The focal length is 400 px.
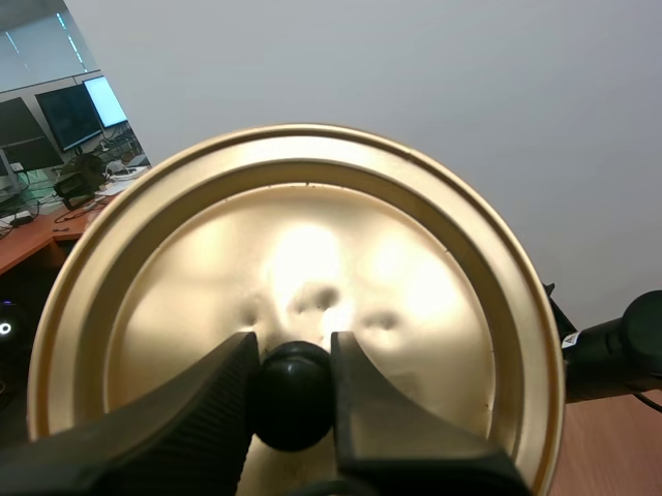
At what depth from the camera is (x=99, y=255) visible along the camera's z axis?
144 millimetres

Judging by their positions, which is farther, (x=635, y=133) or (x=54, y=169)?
(x=54, y=169)

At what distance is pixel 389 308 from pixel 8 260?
7.092 feet

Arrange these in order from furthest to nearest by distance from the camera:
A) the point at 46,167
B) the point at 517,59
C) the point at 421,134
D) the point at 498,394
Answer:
1. the point at 46,167
2. the point at 421,134
3. the point at 517,59
4. the point at 498,394

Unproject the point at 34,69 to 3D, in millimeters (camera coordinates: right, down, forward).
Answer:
(-2449, -1434, 3214)

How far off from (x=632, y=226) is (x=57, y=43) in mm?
3940

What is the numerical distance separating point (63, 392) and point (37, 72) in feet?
13.614

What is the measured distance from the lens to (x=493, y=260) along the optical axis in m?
0.142

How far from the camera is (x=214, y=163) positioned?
0.151 m

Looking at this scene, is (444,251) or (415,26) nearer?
(444,251)

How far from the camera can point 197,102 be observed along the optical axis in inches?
20.11

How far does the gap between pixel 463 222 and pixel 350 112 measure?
1.174 ft

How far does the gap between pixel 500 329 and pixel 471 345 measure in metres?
0.012

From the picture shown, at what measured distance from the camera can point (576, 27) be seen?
0.371 m

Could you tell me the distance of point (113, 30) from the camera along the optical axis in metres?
0.482

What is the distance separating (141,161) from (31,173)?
654 millimetres

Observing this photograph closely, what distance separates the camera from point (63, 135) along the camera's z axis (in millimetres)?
2449

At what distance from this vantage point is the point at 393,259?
0.488 feet

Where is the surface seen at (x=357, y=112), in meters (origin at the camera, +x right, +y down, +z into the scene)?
(0.022, -0.157, 0.467)

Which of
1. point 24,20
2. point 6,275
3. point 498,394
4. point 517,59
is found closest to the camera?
point 498,394

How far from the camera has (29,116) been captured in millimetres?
2301

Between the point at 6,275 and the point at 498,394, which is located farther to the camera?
the point at 6,275

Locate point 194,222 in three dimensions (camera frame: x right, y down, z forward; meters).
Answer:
(-0.055, -0.009, 0.154)
